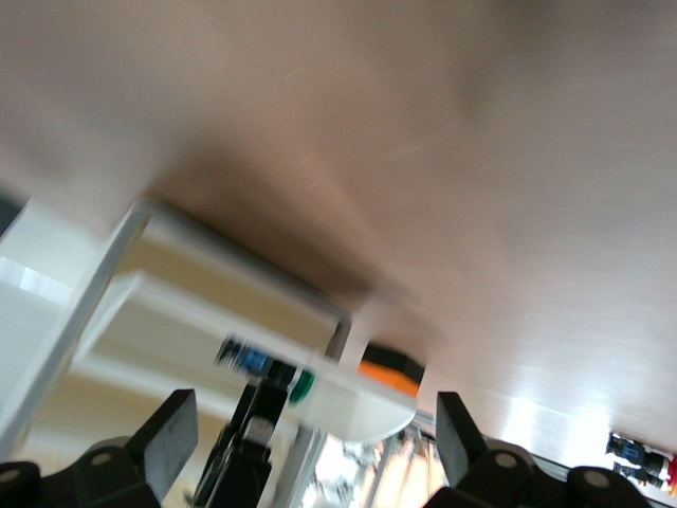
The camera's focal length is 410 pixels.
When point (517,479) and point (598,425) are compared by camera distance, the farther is point (598,425).
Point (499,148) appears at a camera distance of 15.9 cm.
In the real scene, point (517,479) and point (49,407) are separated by 40.0 cm, point to point.
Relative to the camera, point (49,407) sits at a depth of 35.4 cm.
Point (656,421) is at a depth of 42.0 cm.
